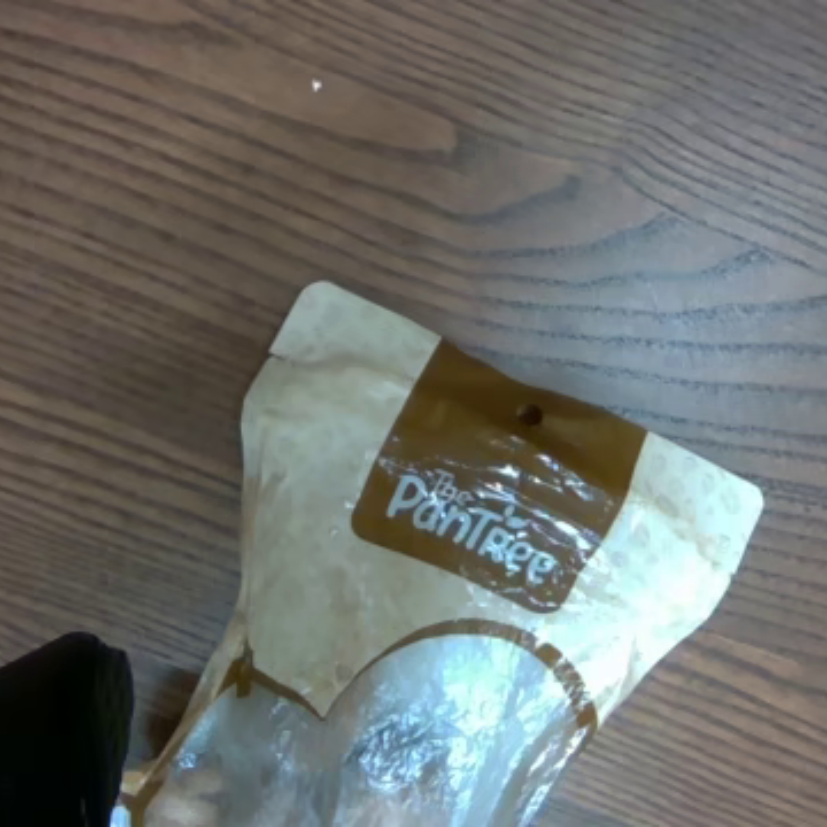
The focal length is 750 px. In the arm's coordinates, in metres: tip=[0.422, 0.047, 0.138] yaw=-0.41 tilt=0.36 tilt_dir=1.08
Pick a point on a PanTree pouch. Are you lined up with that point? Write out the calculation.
PanTree pouch: at (492, 540)
Going straight down, the gripper lands at: (464, 492)
Gap right in the picture: about 0.009 m
Gap up in the picture: about -0.015 m
Picture right, in the arm's axes = (cos(yaw), sin(yaw)) = (cos(-0.41), sin(-0.41)) = (0.917, -0.399)
Picture up, in the arm's axes = (-sin(yaw), cos(yaw)) = (0.399, 0.917)
Move = gap right * picture right + gap up * picture up = 0.009 * (0.917, -0.399) + (-0.015) * (0.399, 0.917) = (0.002, -0.017) m
Goal = tip + move = (0.422, 0.047) + (0.002, -0.017) = (0.424, 0.030) m
Distance to move = sqrt(0.002^2 + (-0.017)^2) = 0.017 m
Lined up (within 0.02 m)? 0.017 < 0.02, so yes
